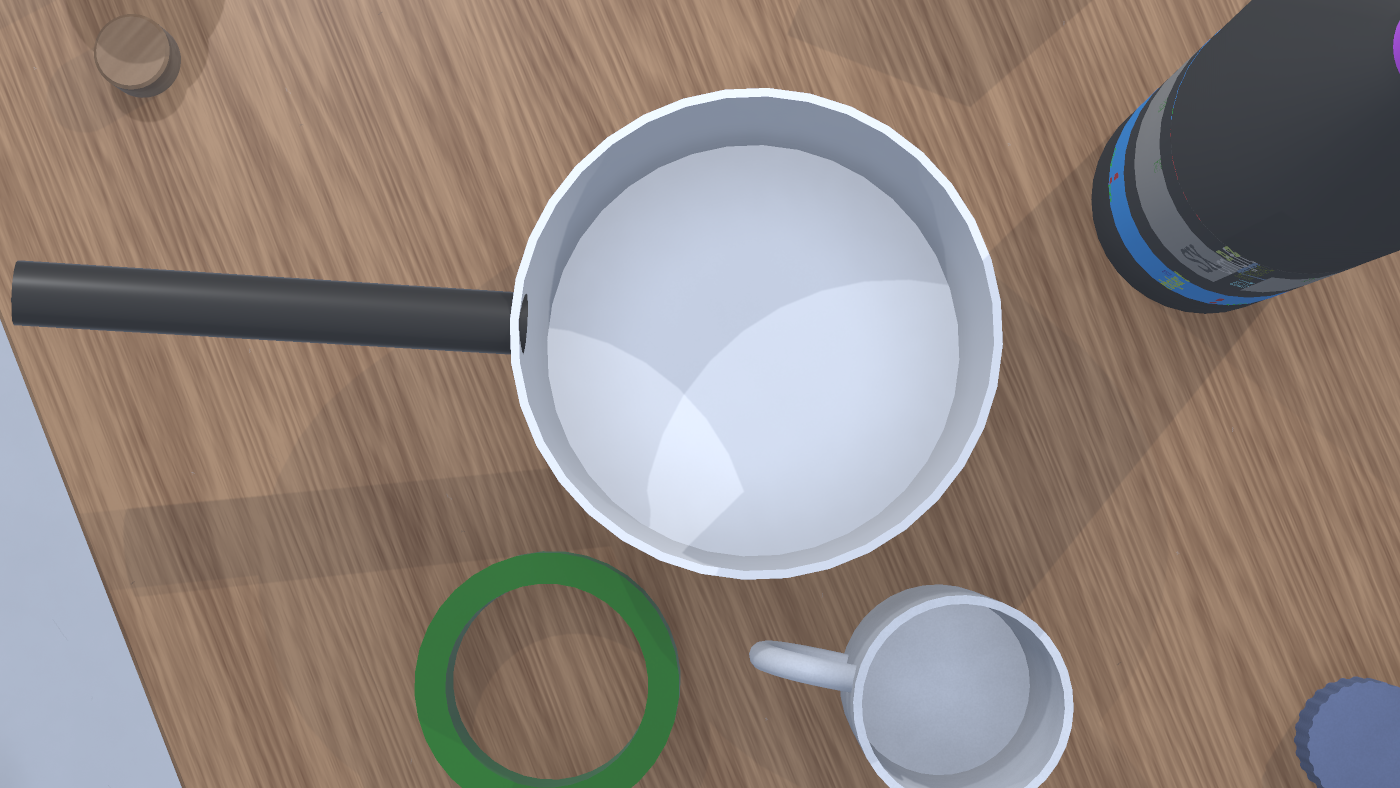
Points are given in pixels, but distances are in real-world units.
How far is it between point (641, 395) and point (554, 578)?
79mm

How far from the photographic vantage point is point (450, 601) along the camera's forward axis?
0.836 meters

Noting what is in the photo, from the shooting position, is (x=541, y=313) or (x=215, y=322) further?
(x=541, y=313)

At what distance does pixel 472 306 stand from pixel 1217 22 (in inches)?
12.50

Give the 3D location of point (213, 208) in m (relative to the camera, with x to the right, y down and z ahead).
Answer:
(-0.189, -0.072, 0.868)

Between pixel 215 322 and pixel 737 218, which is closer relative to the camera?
pixel 215 322

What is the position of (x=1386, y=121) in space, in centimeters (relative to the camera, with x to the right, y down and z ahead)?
(18.0, -7.2, 58.6)

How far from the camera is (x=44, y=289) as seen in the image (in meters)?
0.743

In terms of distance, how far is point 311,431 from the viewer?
0.864 m

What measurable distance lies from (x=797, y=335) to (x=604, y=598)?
12.6 cm

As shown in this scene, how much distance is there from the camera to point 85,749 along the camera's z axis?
1.573 metres

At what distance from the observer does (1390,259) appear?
862 millimetres

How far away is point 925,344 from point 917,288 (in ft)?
0.072

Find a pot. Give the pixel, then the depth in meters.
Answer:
(684, 330), 0.860 meters

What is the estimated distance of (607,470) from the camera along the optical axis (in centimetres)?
85.8

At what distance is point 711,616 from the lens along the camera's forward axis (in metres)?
0.859

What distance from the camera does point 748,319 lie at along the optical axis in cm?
86.0
